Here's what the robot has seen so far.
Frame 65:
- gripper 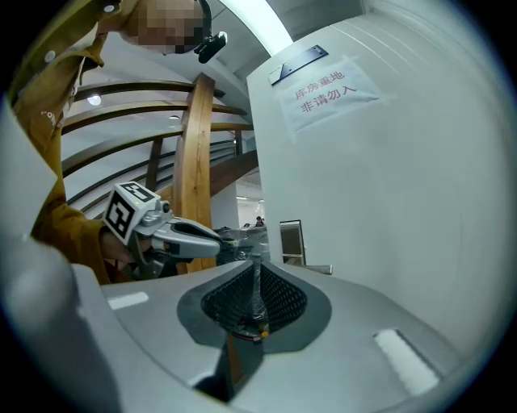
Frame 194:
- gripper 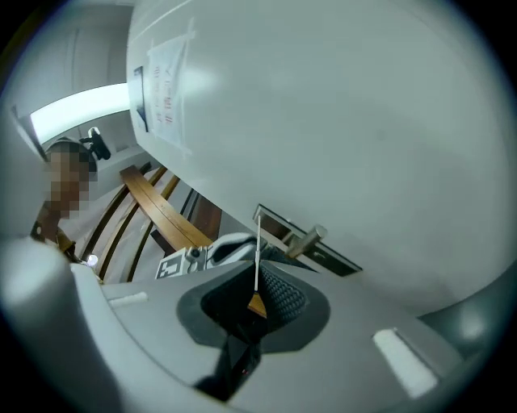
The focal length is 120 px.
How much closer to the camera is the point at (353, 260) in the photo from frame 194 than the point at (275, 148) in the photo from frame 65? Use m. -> 0.15m.
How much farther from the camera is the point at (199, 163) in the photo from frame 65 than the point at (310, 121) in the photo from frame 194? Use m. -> 0.44m.
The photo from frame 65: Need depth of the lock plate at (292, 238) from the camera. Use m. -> 0.35m.
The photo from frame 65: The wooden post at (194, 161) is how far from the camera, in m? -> 0.56m.
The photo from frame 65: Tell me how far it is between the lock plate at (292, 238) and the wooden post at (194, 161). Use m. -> 0.58m.
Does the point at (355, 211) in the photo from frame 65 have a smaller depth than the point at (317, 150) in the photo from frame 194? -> No.
